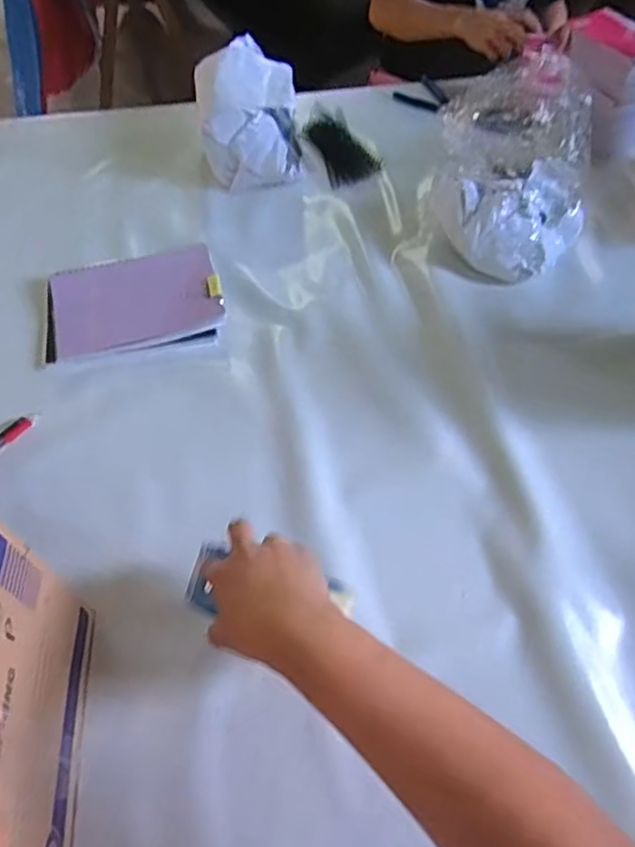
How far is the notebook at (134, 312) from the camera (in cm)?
83.8
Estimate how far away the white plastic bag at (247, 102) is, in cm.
98.1
